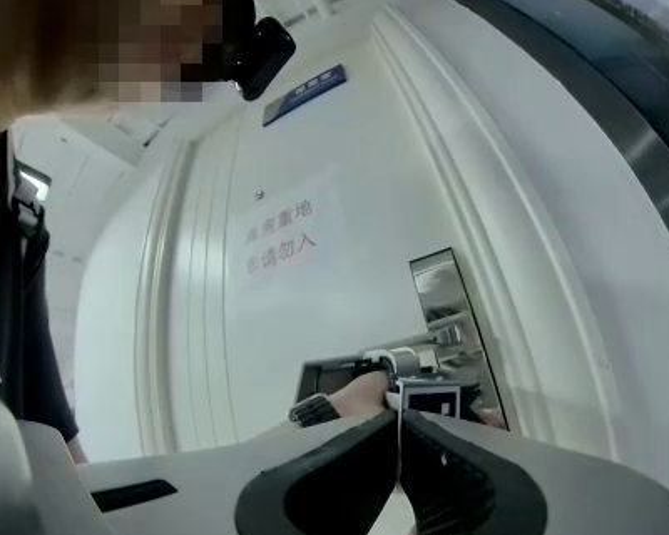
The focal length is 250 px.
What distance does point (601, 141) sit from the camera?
235 millimetres

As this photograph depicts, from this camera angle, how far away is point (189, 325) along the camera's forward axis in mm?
624

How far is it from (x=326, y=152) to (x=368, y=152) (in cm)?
10.9

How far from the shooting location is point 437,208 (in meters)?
0.379

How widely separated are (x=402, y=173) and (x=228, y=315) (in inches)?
18.26

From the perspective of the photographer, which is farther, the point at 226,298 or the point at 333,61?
the point at 333,61

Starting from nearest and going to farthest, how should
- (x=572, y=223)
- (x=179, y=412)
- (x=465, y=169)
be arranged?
(x=572, y=223) < (x=465, y=169) < (x=179, y=412)

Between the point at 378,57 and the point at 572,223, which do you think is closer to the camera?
the point at 572,223

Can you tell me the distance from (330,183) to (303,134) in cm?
21.4

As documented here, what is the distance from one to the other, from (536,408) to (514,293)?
140 mm

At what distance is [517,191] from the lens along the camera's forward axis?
26.9 centimetres

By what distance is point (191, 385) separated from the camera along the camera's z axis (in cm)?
56.2

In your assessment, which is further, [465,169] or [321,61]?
[321,61]

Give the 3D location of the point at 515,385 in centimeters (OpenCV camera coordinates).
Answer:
(20.5, 13.7, 22.4)

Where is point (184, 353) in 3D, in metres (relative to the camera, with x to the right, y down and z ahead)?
(-0.391, 0.210, 0.606)

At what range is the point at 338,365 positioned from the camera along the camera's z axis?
0.704ft

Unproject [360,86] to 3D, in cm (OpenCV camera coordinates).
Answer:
(4.9, -47.9, 59.8)

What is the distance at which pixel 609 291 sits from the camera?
18.6 cm

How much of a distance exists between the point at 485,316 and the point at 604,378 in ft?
0.526

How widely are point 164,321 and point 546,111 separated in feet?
3.322

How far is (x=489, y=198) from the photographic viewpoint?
296 mm

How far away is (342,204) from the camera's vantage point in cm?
48.2

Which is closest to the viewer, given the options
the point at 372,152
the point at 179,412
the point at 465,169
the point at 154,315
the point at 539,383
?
the point at 539,383
